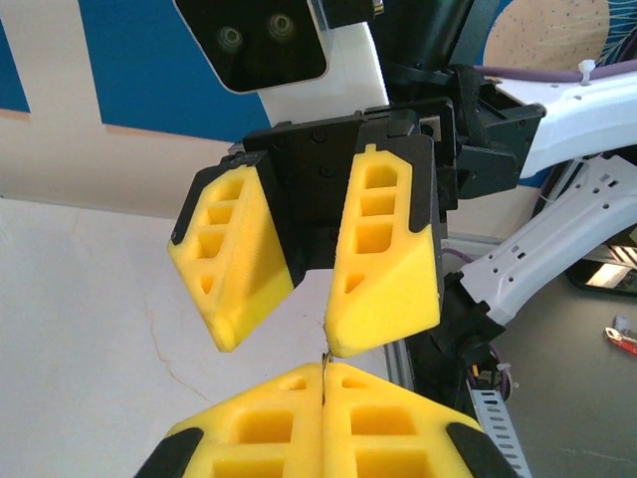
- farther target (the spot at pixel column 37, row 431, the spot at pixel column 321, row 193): spot at pixel column 37, row 431
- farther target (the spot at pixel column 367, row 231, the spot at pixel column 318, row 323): spot at pixel column 318, row 323
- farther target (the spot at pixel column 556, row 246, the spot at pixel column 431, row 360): spot at pixel column 431, row 360
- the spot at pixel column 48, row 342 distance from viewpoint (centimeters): 47.0
